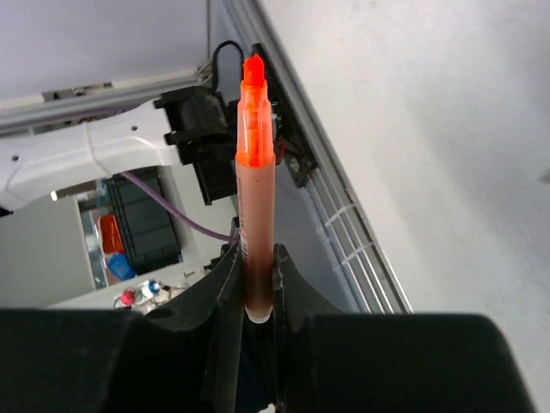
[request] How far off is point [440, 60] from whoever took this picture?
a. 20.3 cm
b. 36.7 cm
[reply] a
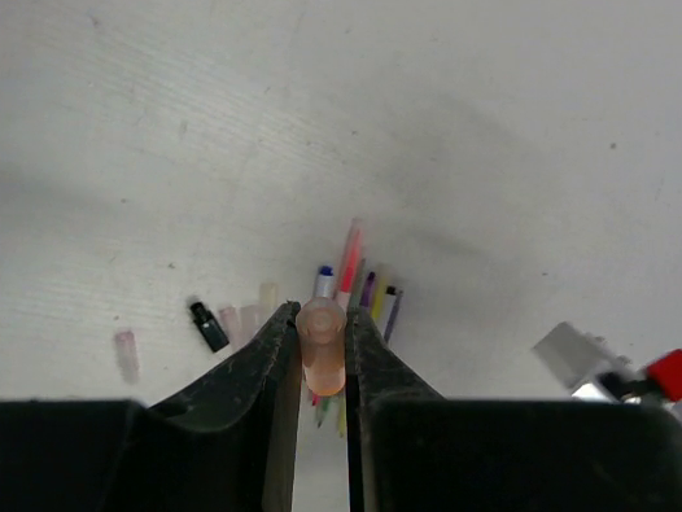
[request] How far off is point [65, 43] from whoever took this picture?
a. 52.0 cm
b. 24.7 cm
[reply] b
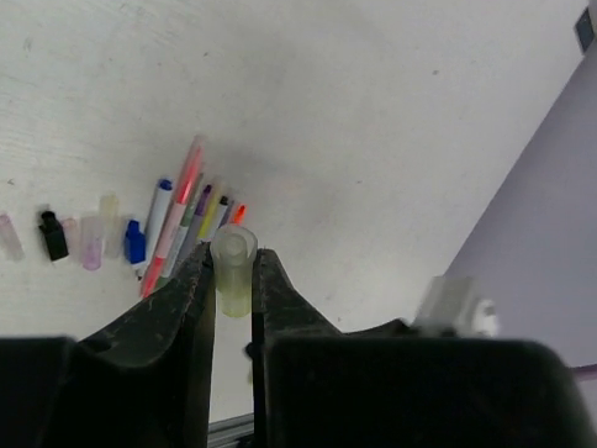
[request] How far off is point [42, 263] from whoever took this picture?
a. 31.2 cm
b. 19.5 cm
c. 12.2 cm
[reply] a
